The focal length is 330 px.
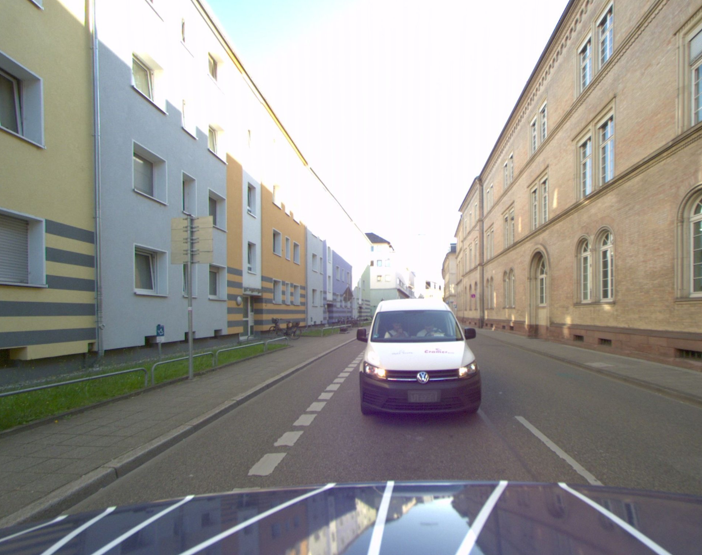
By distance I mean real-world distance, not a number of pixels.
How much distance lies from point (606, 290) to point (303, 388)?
1146 centimetres

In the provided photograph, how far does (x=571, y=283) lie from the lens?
13343 mm

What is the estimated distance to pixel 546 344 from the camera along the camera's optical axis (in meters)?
14.4

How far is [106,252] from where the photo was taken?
29.7 ft

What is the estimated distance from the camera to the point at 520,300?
19.8 m

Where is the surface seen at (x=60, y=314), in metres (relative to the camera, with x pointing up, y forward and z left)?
(-0.83, 7.79, 5.99)

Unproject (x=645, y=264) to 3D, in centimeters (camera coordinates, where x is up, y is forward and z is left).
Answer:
(41, 899, -876)

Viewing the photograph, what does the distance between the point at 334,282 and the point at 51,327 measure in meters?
24.9

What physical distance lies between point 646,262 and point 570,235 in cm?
495

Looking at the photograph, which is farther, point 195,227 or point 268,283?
point 268,283

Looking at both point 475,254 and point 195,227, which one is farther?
point 475,254

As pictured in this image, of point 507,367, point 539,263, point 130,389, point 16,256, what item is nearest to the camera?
point 130,389

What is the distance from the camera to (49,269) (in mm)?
7676

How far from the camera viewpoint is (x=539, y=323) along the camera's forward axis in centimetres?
1768

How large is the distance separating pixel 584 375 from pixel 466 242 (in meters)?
31.1

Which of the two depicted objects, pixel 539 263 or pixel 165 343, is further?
pixel 539 263

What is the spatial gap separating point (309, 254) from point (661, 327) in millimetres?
21250

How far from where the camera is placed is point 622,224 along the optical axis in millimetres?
10183

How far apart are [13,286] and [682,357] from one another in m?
15.1

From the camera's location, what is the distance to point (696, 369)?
6836 mm

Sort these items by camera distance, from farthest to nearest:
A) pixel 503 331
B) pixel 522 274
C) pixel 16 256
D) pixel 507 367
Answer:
pixel 503 331 > pixel 522 274 > pixel 507 367 > pixel 16 256

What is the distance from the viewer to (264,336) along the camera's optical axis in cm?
1796

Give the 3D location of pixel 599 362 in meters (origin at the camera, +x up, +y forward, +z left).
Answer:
(-2.62, 9.37, -7.83)
